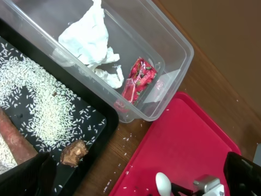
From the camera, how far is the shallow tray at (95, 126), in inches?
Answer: ~13.2 in.
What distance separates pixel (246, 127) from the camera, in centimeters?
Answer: ~53.0 cm.
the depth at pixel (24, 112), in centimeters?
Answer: ~29.1 cm.
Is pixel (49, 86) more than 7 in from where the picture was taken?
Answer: Yep.
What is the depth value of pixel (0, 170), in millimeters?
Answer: ~263 mm.
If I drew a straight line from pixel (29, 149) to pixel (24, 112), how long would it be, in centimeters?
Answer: ~6.3 cm.
